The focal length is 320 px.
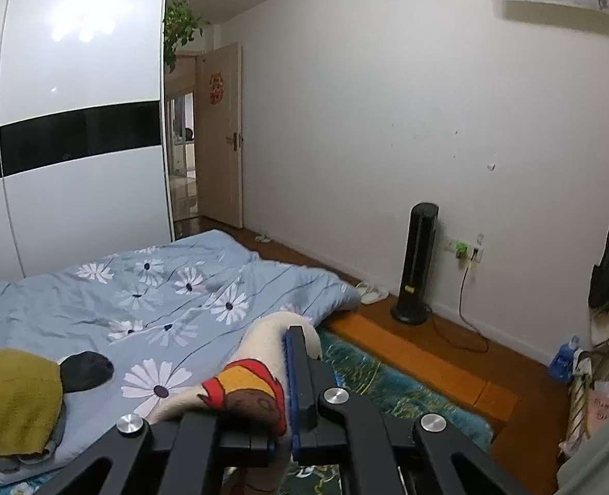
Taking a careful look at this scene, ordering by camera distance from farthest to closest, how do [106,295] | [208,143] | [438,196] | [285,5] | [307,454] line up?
[208,143], [285,5], [438,196], [106,295], [307,454]

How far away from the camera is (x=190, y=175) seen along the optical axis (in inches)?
143.38

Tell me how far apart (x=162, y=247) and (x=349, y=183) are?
4.500 ft

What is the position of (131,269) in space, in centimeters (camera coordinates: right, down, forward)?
(-78.1, 10.0, 127.2)

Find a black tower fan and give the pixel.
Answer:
(418, 261)

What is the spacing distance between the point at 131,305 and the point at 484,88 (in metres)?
2.016

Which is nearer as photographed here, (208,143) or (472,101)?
(472,101)

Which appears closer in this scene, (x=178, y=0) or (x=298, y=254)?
(x=178, y=0)

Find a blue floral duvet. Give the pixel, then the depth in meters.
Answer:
[97, 291], 1.090 meters

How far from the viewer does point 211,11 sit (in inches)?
97.67

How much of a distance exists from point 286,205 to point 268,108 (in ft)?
2.978

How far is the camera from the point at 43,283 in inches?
43.31

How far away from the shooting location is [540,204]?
131.9cm

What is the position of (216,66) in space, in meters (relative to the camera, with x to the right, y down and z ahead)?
(-0.918, -1.997, 2.944)

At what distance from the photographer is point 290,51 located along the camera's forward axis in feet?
7.441

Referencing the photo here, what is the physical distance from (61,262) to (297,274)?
1.449 m

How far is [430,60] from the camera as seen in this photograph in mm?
1533

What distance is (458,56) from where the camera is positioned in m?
1.405

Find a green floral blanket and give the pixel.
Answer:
(379, 394)

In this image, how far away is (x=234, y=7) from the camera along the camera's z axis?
244.3cm
